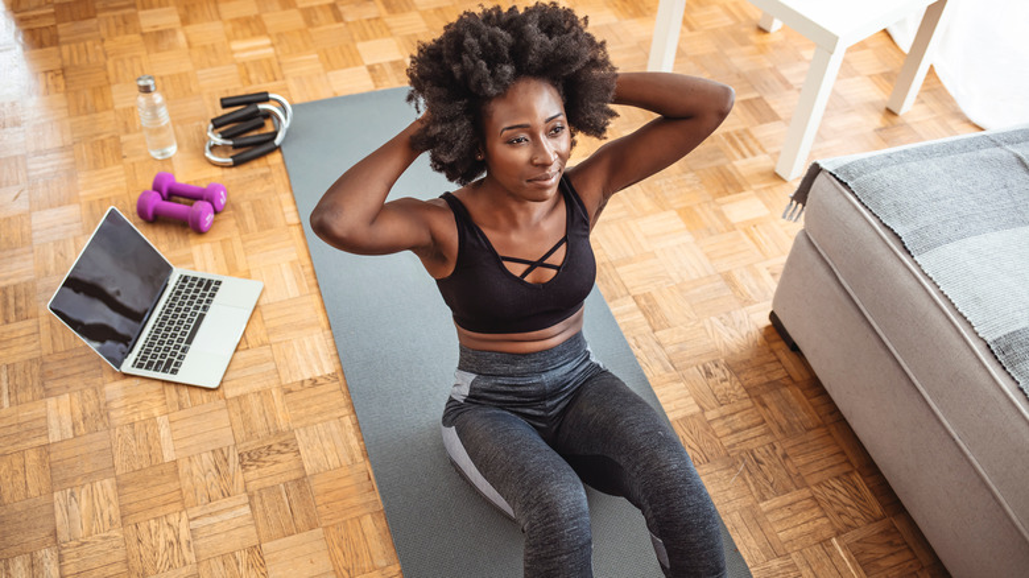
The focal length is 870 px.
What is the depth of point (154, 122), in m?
2.41
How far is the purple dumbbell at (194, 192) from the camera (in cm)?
231.1
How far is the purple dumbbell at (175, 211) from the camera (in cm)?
226.6
